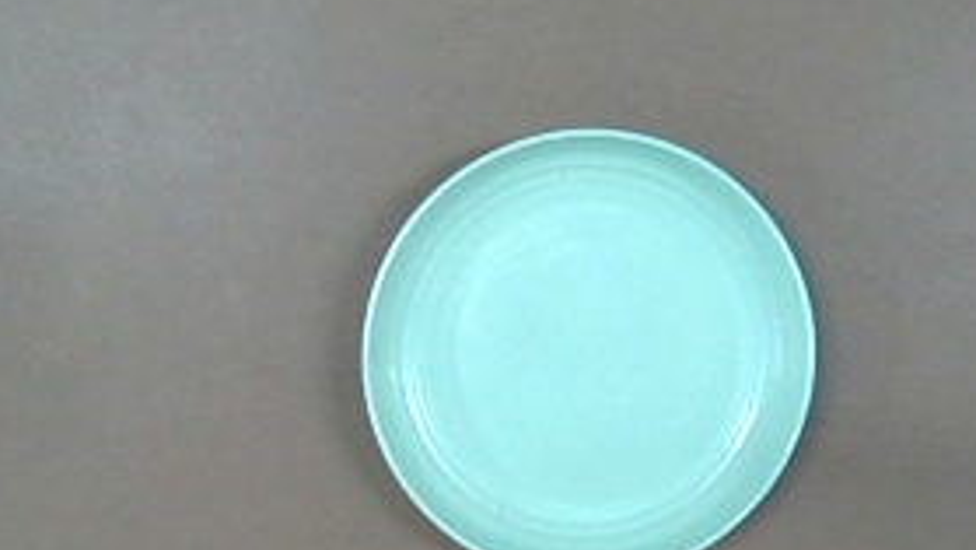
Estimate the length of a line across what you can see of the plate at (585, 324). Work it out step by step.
Real size ≈ 19.8 cm
Edges: (365, 355), (813, 355)
Apparent size = 813 - 365 = 448 px
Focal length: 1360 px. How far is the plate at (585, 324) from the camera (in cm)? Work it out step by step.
Distance from the camera = focal length * real size / apparent size = 1360 * 19.8 / 448 = 60.1 cm
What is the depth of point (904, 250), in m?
0.61
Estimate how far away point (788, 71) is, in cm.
60.3
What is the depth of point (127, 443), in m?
0.63
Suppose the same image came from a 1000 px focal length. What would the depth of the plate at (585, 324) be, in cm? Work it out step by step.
Distance from the camera = focal length * real size / apparent size = 1000 * 19.8 / 448 = 44.2 cm
